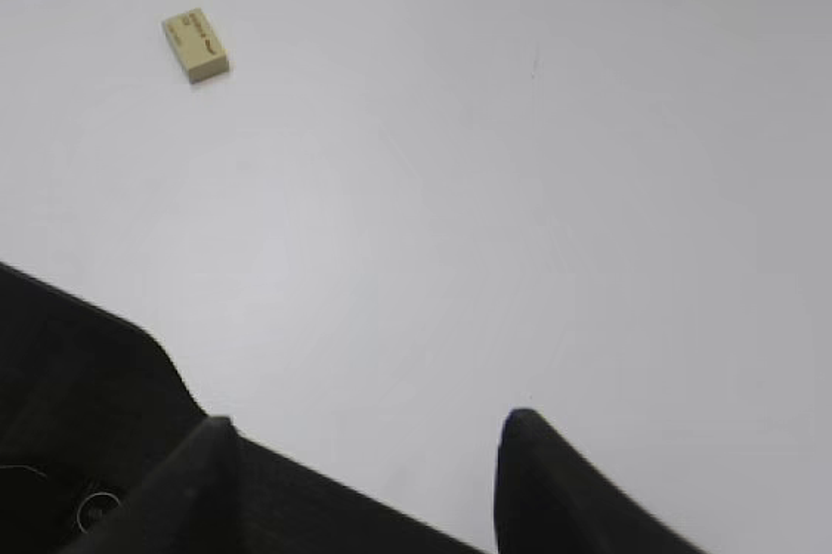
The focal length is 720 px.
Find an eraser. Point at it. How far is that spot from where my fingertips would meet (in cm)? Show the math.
Where the fingertips would meet: at (374, 468), depth ≈ 12.1 cm
Eraser: at (195, 45), depth ≈ 35.4 cm
Ahead = object depth - fingertip depth = 35.4 - 12.1 = 23.3 cm
Right of the fingertips ≈ -8.9 cm
Down from the fingertips ≈ -15.7 cm
Total distance = √(ahead² + right² + down²) = √(23.3² + (-8.9)² + (-15.7)²) = 29.5 cm
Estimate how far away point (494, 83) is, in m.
0.366
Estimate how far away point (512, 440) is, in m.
0.109
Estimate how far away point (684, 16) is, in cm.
38.3
